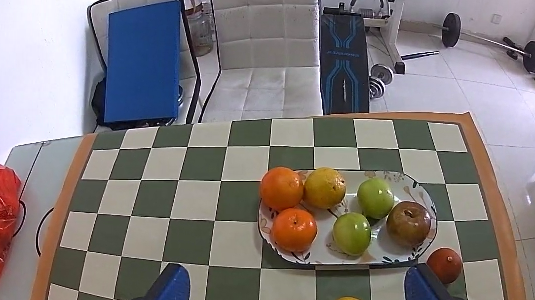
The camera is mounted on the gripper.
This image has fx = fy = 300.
Measure the width of the yellow citrus located at (325, 187) from the image. Give it in cm. A rough figure will do. Digits only. 6
How much distance lies between the oval patterned plate located at (397, 261) and the white chair located at (266, 45), point to point? Give it in cm. A rough figure will do. Digits only. 93
Given the dark orange fruit located at (444, 265) and the white chair located at (266, 45), return the one farther from the camera. white chair
What's the range from the camera to the yellow citrus located at (325, 187)? Give it in cm. A rough figure will do. Digits only. 42
Measure how far the yellow citrus located at (325, 187) and the brown-red apple located at (409, 223) are from each other. Give it in cm. A rough figure will do. Digits only. 13
